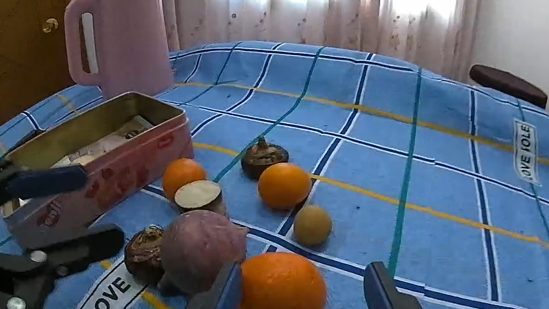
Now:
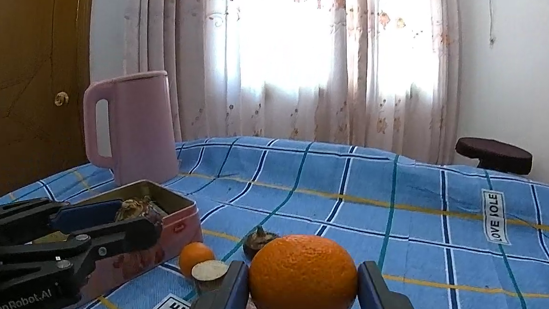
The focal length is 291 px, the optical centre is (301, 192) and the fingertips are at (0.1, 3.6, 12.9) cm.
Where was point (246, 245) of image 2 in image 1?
[244, 160]
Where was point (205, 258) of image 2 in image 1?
[194, 177]
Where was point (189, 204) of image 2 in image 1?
[177, 113]
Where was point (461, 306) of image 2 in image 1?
[497, 252]
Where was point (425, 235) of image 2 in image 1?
[452, 160]
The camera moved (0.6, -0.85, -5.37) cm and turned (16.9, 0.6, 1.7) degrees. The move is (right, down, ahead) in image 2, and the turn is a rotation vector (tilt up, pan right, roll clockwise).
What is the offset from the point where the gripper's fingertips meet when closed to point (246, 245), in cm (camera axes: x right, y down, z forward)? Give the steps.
Match in image 1: (244, 160)
Lens distortion: small
With the camera's turn undone = (244, 160) rotated by (-16.9, -0.6, -1.7) degrees = (240, 248)
Disparity in x = 240 - 246 = -6 px, too small to triangulate
Depth ≈ 29.6 cm
Right of the camera ≈ -5.7 cm
Down from the camera ≈ 5.5 cm
From the fingertips = (right, down, depth) - fingertips = (-5.7, 5.5, 29.6) - (0.1, 3.6, 12.9) = (-5.8, 1.9, 16.7) cm
Between the fingers? no
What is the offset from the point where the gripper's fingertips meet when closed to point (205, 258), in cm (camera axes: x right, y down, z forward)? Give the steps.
Match in image 1: (194, 177)
Lens distortion: small
With the camera's turn undone = (194, 177) rotated by (-16.9, -0.6, -1.7) degrees = (188, 268)
Disparity in x = 188 - 205 = -17 px
Pixels from centre = 188 - 301 = -113 px
Depth = (focal length × move right - pixels from centre × move ahead) / disparity = (291 × 0.6 - (-113) × (-5.37)) / (-17) = (174.6 - 606.81) / (-17) = -432.21 / (-17) = 25.4 cm
Right of the camera ≈ -8.8 cm
Down from the camera ≈ 6.0 cm
From the fingertips = (right, down, depth) - fingertips = (-8.8, 6.0, 25.4) - (0.1, 3.6, 12.9) = (-8.9, 2.4, 12.5) cm
Between the fingers? no
